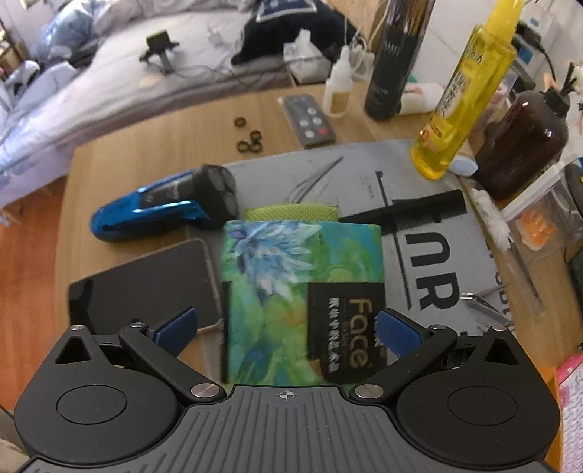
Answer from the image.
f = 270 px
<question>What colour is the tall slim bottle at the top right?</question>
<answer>Yellow</answer>
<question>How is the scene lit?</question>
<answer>Bright, fairly even light</answer>
<question>What depth does the camera see the spot at (309, 120) at? (Unit: centimeters) A rough figure will do. Return JSON.</question>
<answer>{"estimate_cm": 33}</answer>
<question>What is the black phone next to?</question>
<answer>The black phone is next to a green book-like item with a black label.</answer>
